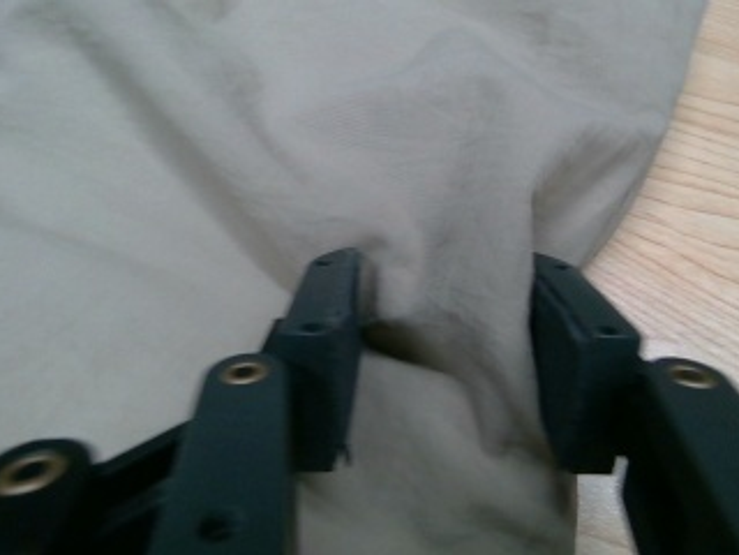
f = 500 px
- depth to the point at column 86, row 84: 142 mm
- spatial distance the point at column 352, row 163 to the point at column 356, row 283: 35 mm
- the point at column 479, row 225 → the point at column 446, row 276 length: 12 mm
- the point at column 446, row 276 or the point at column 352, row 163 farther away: The point at column 352, row 163
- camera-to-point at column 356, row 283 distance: 91 mm
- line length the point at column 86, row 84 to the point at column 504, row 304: 129 mm
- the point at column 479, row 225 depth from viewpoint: 96 mm
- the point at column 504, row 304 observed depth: 88 mm
